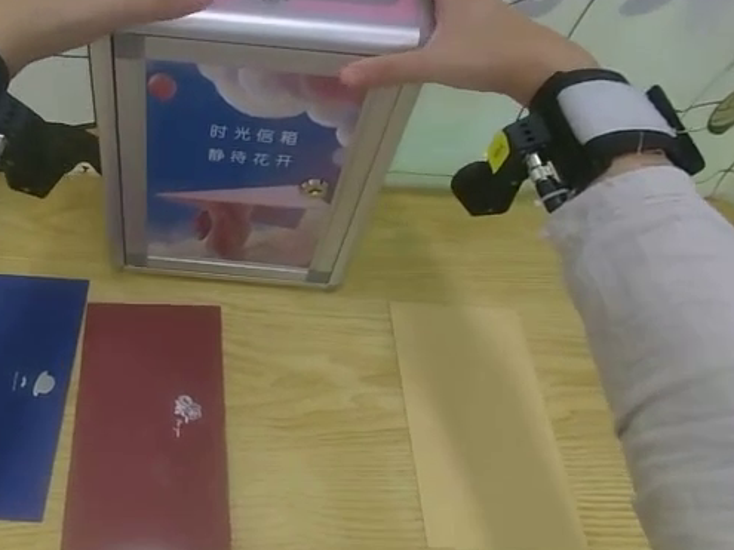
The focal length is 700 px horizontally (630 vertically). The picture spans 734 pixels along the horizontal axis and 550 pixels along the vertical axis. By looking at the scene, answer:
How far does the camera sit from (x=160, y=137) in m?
0.444

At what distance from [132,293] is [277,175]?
174 mm

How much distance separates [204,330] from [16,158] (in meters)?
0.259

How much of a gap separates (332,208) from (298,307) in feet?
0.380

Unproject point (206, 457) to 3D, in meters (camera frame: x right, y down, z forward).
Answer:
(-0.111, 0.142, 0.480)

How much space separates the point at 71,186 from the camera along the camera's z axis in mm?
625

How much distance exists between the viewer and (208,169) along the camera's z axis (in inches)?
18.63

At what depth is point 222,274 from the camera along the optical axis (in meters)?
0.586

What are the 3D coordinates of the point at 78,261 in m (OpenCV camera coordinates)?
(-0.240, -0.013, 0.557)

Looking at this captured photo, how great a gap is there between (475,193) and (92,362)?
306 mm

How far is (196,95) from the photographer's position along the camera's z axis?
1.379ft

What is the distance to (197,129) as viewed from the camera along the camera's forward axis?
1.451ft

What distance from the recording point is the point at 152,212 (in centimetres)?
50.7

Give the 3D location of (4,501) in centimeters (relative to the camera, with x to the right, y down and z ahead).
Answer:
(-23.6, 16.7, 42.5)

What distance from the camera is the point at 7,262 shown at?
0.538 m

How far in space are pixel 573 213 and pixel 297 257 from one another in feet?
0.843

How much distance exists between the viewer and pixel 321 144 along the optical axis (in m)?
0.462
